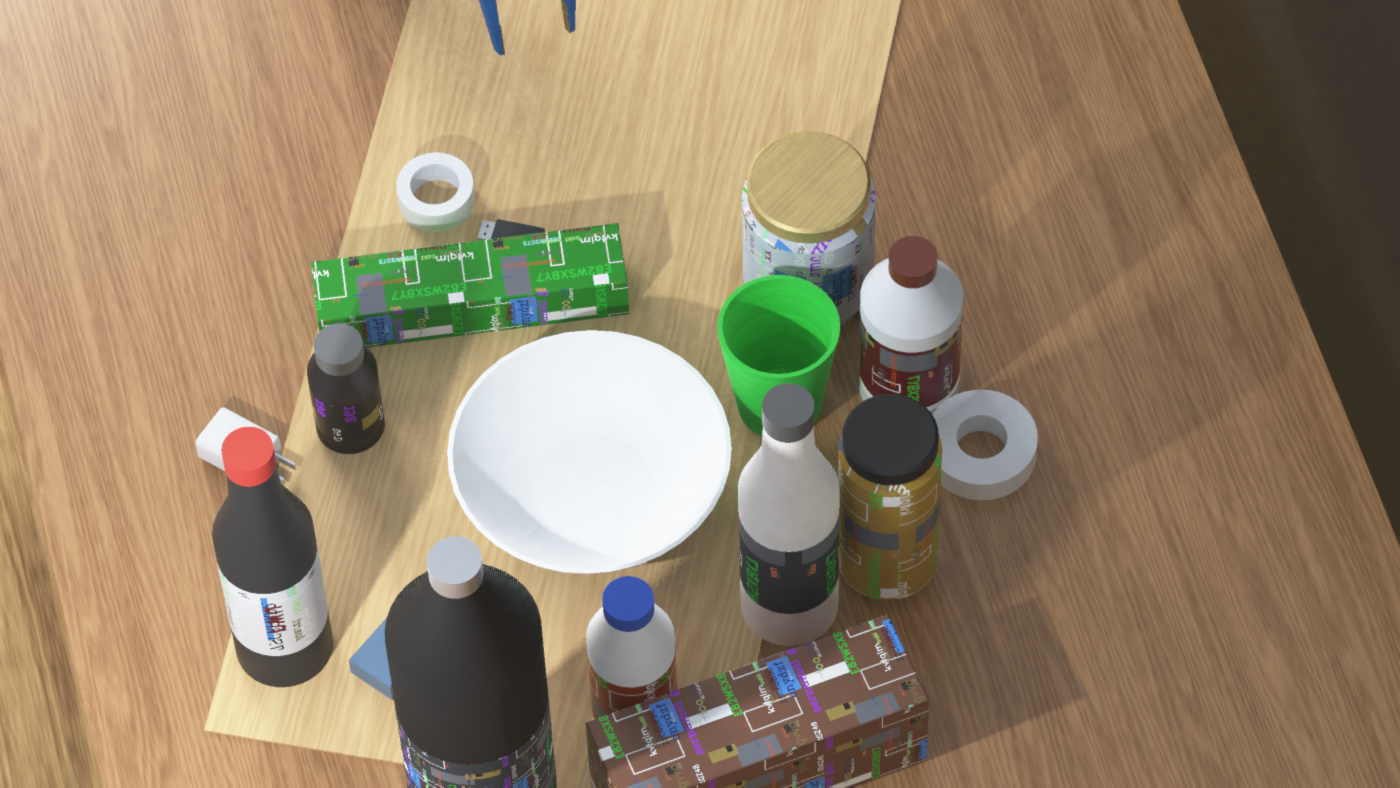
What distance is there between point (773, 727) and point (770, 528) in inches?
4.60

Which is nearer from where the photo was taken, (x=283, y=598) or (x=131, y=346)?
(x=283, y=598)

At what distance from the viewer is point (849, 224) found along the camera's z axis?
2997 mm

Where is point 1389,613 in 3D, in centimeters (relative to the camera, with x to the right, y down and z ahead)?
(42.3, 13.5, 297.1)

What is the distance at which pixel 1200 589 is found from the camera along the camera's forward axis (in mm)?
2983

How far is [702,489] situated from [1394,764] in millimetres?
454

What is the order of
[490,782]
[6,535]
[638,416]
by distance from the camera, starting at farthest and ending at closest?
[6,535] > [638,416] > [490,782]

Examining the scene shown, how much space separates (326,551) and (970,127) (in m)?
0.517

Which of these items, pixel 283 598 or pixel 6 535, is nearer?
pixel 283 598

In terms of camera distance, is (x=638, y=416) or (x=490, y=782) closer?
(x=490, y=782)

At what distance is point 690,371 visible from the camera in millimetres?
3015

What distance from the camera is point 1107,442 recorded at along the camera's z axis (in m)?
3.040

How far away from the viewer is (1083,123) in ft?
10.397

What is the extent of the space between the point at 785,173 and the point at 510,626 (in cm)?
45.2

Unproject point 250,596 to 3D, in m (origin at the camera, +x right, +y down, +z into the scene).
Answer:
(-0.266, 0.120, 2.864)

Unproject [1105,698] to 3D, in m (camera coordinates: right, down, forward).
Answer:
(0.246, 0.185, 2.944)

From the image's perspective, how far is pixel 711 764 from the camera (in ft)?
9.308

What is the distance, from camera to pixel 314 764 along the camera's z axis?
2.930 m

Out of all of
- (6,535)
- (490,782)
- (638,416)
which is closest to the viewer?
(490,782)

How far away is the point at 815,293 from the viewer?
2.996 meters

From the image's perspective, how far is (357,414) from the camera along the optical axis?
300.7 cm

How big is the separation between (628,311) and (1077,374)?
288 mm

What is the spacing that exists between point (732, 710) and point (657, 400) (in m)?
0.261
